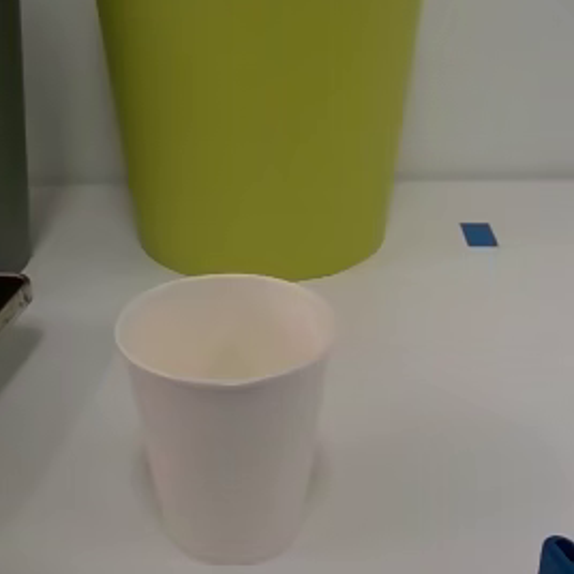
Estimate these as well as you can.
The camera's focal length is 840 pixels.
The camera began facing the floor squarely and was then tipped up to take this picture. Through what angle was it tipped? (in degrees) 63
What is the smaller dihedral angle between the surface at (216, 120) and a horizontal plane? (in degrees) 86
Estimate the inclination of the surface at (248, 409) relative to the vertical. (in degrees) 8
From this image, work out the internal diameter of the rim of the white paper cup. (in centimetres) 6.7
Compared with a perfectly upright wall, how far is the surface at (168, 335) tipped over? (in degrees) 12
